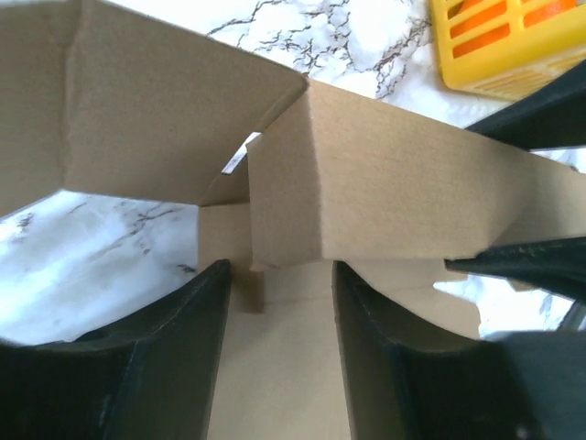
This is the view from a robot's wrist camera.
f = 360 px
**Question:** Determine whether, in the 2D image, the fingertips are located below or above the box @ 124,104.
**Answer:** below

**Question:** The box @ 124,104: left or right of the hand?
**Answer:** left

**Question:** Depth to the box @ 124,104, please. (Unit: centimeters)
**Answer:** 9.8 cm

